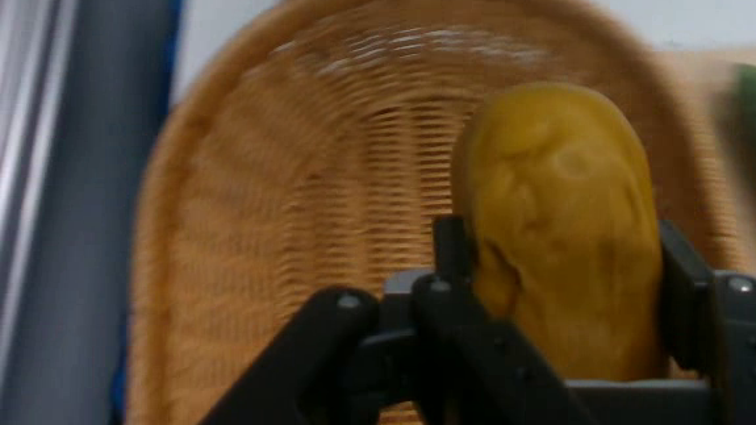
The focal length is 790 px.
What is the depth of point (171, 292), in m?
0.39
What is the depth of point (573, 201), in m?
0.15
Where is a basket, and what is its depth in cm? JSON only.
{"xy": [299, 174], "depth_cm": 43.8}
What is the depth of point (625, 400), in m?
0.11
